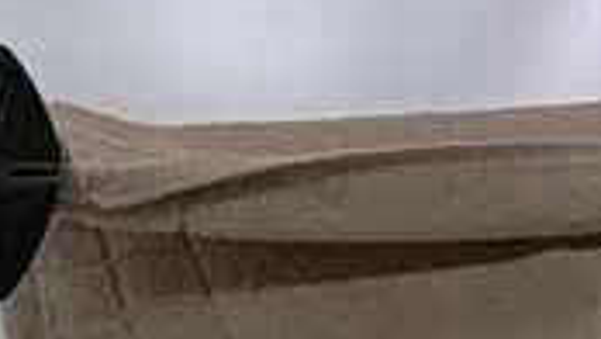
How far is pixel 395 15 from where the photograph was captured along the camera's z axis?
0.55 metres

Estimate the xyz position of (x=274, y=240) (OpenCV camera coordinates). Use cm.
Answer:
(-1.0, 2.6, 28.0)

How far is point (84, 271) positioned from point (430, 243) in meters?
0.14

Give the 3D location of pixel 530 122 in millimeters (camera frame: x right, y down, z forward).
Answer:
(127, -26, 413)

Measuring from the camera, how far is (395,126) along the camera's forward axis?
1.289ft

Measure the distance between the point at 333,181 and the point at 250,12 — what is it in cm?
26.7

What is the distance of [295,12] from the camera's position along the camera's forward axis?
0.53 meters

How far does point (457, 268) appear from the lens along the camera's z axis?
0.988 feet

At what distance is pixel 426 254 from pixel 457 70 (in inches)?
8.11

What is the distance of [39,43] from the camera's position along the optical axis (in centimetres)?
43.2

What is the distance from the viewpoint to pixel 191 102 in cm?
39.7

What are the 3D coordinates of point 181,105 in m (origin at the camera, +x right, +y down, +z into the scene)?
(-0.062, -0.033, 0.391)

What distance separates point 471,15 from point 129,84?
0.29 meters

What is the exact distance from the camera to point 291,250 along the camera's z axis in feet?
0.96

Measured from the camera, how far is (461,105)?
17.12 inches

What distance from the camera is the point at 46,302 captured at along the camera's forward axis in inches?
9.93

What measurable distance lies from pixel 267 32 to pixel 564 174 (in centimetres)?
23.5
